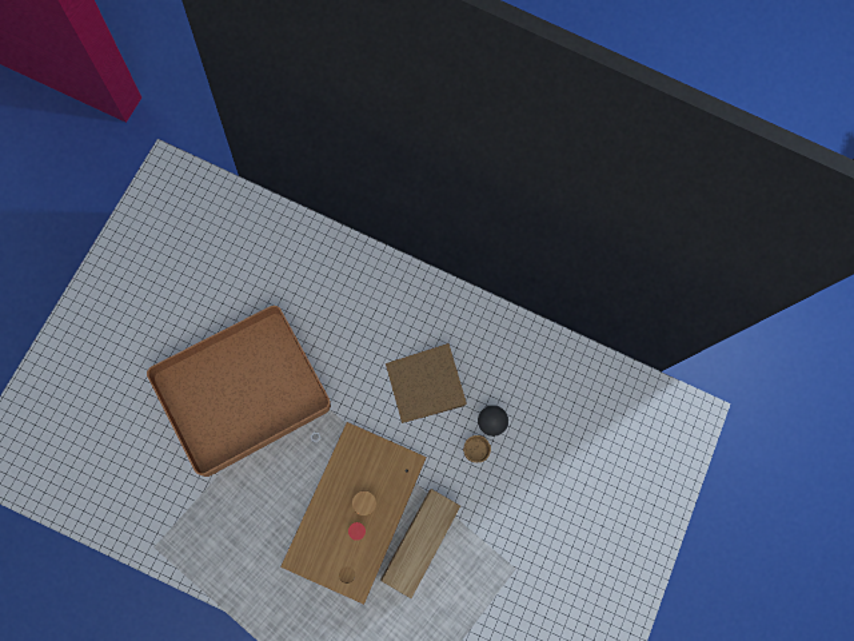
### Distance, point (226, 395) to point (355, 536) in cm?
26.0 cm.

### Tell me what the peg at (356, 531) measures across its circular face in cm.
2.3 cm.

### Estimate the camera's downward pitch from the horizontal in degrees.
75 degrees.

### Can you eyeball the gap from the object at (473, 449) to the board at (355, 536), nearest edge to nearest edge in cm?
5.1 cm.

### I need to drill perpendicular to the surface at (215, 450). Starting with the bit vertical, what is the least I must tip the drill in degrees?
0 degrees.

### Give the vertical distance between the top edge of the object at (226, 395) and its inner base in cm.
3.5 cm.

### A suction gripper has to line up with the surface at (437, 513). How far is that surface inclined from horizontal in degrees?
0 degrees.

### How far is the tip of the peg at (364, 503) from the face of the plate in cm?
2.0 cm.

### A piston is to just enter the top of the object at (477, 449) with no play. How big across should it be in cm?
3.4 cm.

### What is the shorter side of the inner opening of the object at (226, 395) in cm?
15.7 cm.

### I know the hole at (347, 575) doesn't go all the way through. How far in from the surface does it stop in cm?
0.9 cm.

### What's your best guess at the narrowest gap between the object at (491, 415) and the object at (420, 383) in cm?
2.2 cm.

